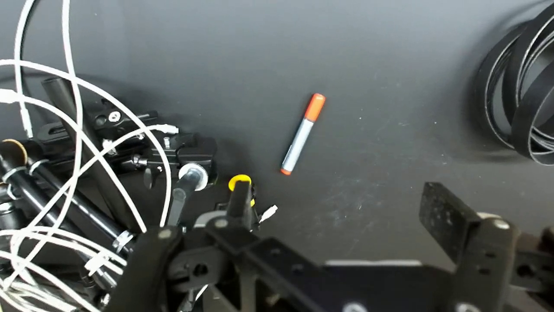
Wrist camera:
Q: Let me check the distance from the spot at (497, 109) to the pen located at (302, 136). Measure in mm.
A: 298 mm
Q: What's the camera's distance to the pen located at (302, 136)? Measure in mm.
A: 469 mm
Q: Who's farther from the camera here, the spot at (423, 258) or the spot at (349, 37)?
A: the spot at (423, 258)
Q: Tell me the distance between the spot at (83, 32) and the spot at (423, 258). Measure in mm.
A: 666 mm
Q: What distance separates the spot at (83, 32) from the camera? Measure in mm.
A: 404 mm
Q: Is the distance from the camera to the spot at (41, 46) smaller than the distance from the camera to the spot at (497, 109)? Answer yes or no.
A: yes
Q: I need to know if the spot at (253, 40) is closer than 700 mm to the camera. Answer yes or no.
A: yes
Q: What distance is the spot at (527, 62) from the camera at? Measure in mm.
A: 411 mm
